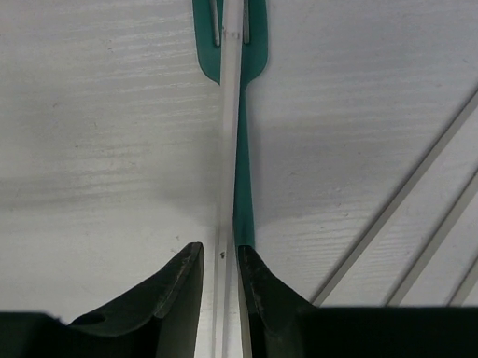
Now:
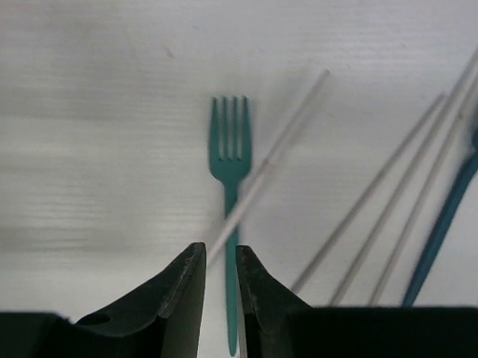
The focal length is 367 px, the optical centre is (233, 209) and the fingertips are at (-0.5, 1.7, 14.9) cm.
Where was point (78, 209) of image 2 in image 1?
[34, 144]
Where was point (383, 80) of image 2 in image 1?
out of view
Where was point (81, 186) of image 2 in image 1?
[28, 108]
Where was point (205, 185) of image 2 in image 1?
[199, 90]
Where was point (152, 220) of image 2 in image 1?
[133, 153]
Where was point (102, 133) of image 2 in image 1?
[36, 18]
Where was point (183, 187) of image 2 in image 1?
[167, 99]
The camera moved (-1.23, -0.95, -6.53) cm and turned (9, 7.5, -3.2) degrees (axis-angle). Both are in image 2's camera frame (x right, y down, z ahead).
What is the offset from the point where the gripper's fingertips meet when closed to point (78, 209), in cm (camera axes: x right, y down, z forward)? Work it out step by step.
Same point in image 1: (34, 144)
Lens distortion: small
Without the rotation = (34, 144) rotated by (-9, -7.5, 3.2) degrees = (-26, 186)
Disparity in x = -26 - 78 = -104 px
Pixels from centre = -26 - 233 = -259 px
Depth = (focal length * move right - pixels from centre * move ahead) / disparity = (367 * (-1.23) - (-259) * (-6.53)) / (-104) = (-451.41 - 1691.27) / (-104) = -2142.68 / (-104) = 20.6 cm
Right of the camera = (x - centre x) * depth / focal length = (78 - 233) * 20.6 / 367 = -8.7 cm
Down from the camera = (y - centre y) * depth / focal length = (209 - 209) * 20.6 / 367 = 0.0 cm
Offset = (right, down, depth) - fingertips = (-8.7, 0.0, 20.6) - (-0.5, 1.7, 14.9) = (-8.2, -1.7, 5.7) cm
Is that point where the fingertips would close? no
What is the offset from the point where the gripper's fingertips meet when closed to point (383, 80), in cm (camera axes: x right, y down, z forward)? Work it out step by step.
Same point in image 1: out of view, so can't triangulate
Depth ≈ 18.2 cm
Right of the camera = (x - centre x) * depth / focal length = (383 - 233) * 18.2 / 367 = 7.4 cm
Down from the camera = (y - centre y) * depth / focal length = (80 - 209) * 18.2 / 367 = -6.4 cm
Offset = (right, down, depth) - fingertips = (7.4, -6.4, 18.2) - (-0.5, 1.7, 14.9) = (7.9, -8.1, 3.3) cm
Is that point where the fingertips would close? no
